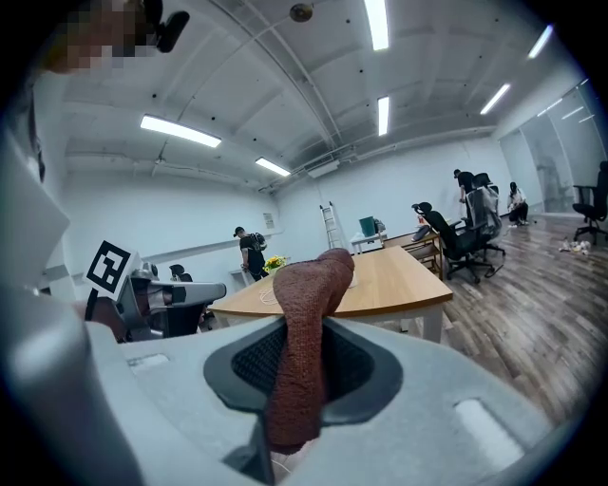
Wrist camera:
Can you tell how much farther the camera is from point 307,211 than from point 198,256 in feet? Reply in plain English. Around 7.6 ft deeper.
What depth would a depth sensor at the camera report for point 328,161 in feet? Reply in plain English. Somewhere near 12.1 ft.
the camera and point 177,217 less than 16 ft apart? yes
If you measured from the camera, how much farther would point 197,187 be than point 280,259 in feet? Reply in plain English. Approximately 4.8 ft.
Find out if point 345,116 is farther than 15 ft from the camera no
